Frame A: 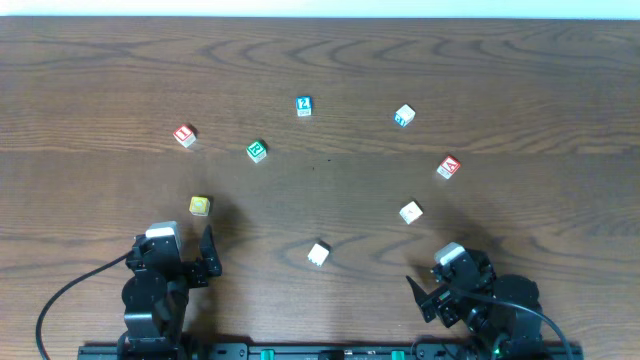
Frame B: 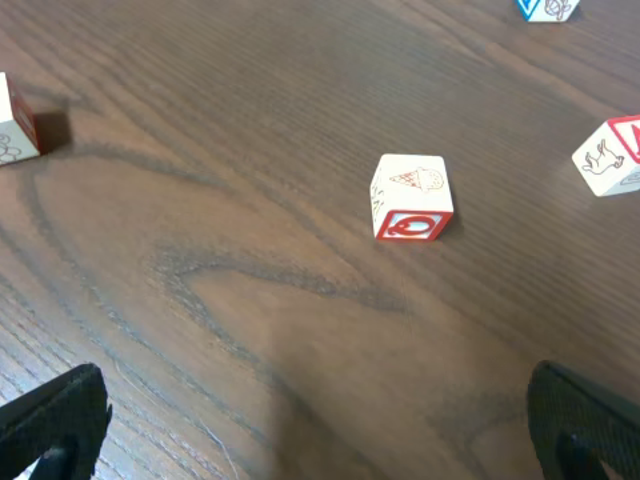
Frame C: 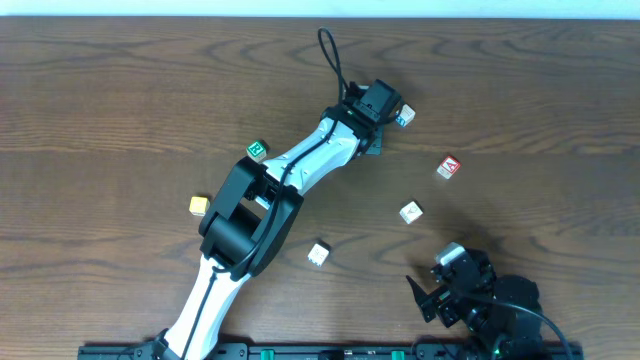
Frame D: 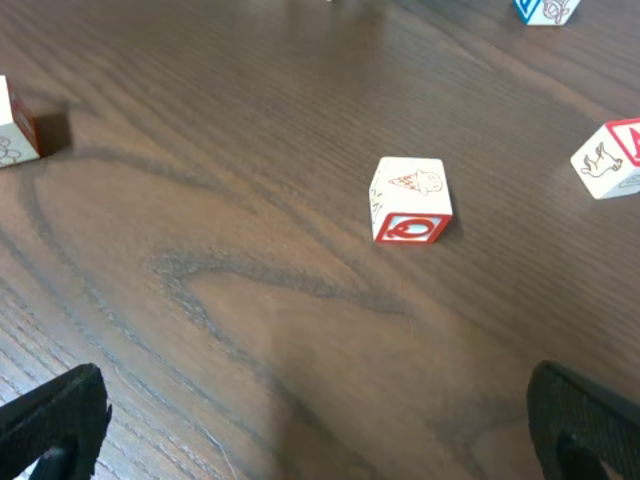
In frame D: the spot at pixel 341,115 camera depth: 24.9 cm.
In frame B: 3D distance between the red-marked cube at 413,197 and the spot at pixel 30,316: 17.1 cm.
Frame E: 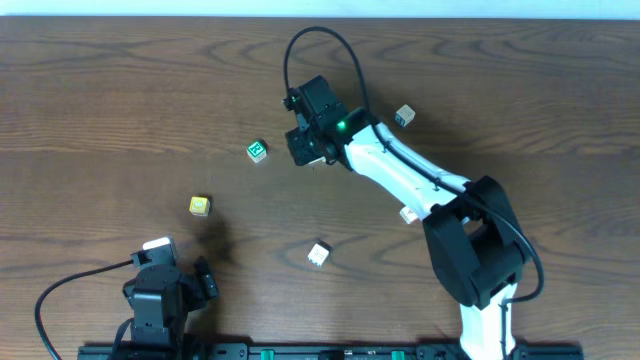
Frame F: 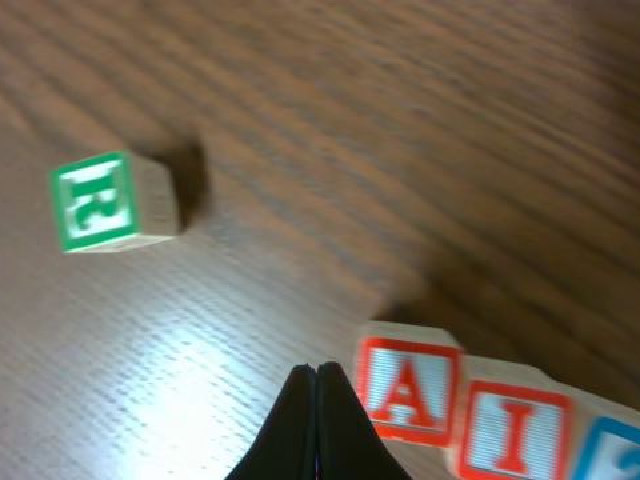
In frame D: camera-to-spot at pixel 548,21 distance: 30.7 cm.
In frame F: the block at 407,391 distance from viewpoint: 12.9 cm.
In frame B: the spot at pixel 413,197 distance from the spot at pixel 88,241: 14.8 cm.
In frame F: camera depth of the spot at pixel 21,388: 17.8 cm.
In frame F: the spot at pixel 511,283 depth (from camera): 15.3 cm.
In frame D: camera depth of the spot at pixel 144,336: 18.0 cm.
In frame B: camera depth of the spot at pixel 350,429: 17.2 cm.
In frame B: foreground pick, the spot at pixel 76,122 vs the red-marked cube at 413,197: The red-marked cube at 413,197.
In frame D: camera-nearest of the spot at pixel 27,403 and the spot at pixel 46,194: The spot at pixel 27,403.
